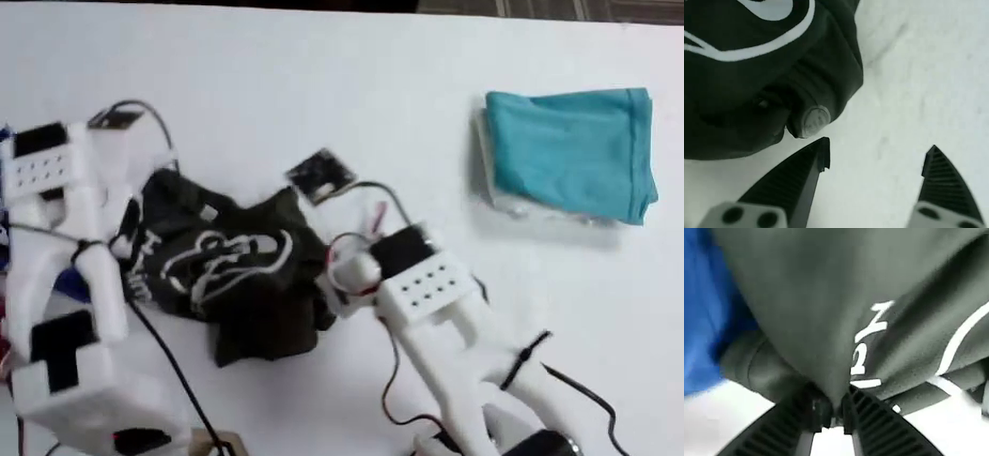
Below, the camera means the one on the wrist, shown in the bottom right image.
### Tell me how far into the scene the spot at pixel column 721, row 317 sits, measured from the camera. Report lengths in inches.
5.3 in.

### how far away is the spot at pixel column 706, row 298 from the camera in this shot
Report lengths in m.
0.132 m.

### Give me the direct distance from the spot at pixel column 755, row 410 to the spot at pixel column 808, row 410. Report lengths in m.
0.090 m.

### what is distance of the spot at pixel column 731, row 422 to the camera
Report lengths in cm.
19.9 cm.

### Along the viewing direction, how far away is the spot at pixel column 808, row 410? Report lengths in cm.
11.4 cm.

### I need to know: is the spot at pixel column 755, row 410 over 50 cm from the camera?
No.

